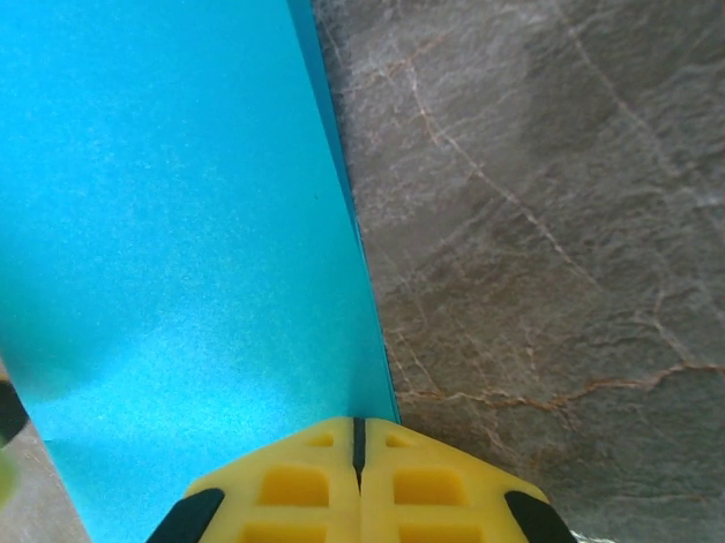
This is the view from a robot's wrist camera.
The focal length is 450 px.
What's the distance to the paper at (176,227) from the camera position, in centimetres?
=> 8.6
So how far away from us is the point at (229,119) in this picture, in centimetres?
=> 7.6
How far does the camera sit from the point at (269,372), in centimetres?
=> 9.2
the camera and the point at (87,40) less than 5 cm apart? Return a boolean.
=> false
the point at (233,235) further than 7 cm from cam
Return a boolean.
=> true
